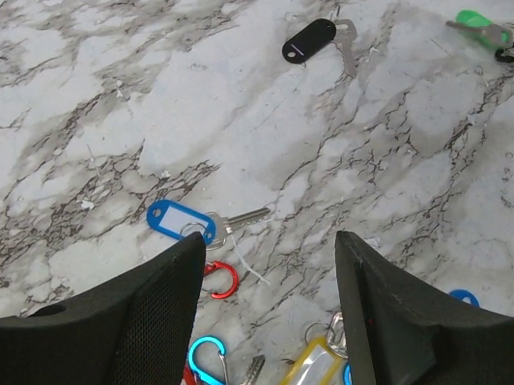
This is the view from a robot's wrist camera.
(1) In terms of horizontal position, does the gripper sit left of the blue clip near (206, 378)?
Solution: no
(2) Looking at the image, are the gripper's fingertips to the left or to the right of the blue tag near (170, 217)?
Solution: right
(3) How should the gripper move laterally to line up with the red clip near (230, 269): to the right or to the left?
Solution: left
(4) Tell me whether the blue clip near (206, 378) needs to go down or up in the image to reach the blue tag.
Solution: up
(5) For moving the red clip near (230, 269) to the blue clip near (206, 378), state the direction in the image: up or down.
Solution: down
